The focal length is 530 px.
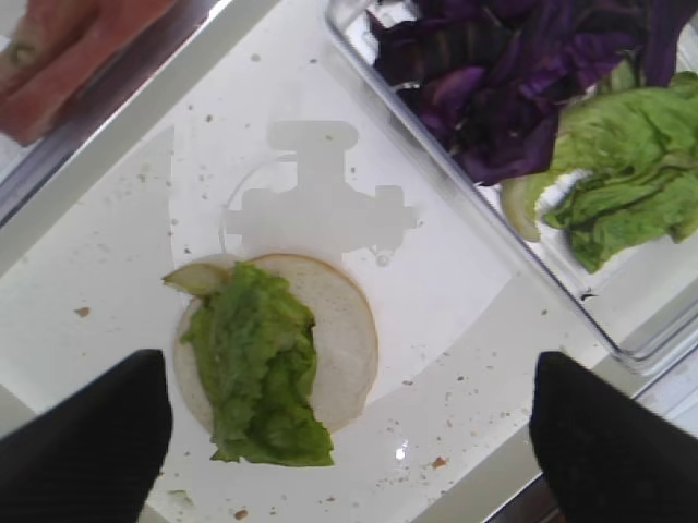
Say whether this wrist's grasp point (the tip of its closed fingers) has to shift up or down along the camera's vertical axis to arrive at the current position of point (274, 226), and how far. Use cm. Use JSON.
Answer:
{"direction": "up", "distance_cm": 4.2}

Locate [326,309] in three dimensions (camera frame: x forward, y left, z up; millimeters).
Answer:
(246, 12, -30)

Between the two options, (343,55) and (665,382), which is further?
(665,382)

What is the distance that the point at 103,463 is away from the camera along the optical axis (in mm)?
91

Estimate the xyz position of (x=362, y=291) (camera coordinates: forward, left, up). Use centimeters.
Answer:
(25.7, -0.5, -2.2)

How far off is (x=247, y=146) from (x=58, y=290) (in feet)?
0.362

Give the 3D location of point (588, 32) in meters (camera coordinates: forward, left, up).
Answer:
(0.225, -0.099, 0.089)

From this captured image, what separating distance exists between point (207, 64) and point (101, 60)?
5.8 cm

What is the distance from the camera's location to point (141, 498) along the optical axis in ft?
0.348

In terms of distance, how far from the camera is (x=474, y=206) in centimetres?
25.4

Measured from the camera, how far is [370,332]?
24.9cm

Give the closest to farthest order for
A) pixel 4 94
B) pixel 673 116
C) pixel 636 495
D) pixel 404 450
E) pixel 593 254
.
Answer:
1. pixel 636 495
2. pixel 4 94
3. pixel 673 116
4. pixel 593 254
5. pixel 404 450

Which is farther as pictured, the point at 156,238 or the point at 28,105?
the point at 156,238

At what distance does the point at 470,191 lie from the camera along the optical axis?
0.709 ft

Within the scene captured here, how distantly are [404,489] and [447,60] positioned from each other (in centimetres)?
21.4

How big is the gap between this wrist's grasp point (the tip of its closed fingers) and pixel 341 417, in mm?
146

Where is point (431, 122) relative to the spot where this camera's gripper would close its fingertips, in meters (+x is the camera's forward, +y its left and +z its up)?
(0.088, -0.031, 0.081)

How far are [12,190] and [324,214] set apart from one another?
0.130 metres

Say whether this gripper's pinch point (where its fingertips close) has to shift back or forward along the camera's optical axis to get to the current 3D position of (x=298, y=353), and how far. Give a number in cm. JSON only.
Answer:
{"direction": "forward", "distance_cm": 11.7}

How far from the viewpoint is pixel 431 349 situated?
10.48 inches

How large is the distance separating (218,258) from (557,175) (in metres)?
0.162

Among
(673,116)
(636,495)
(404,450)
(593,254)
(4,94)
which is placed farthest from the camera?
(404,450)

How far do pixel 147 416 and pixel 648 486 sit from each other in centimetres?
8.9

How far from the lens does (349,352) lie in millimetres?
250

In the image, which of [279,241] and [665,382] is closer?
[279,241]

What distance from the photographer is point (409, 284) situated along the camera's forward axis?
259 millimetres

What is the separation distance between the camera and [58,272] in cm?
24.7
